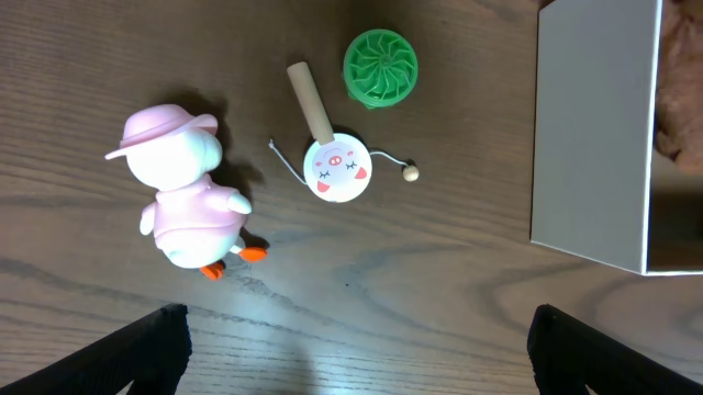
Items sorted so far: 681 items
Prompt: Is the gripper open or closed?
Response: It is open.

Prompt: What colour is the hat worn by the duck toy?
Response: Light pink.

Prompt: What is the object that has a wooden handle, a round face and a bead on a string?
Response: A small rattle drum.

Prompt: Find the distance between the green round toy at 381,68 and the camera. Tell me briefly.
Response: The depth is 23.8 centimeters.

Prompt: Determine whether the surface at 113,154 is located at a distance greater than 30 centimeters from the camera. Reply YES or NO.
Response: NO

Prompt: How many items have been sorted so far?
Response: 681 items.

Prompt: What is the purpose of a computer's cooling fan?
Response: It moves air through the computer to prevent its components from overheating.

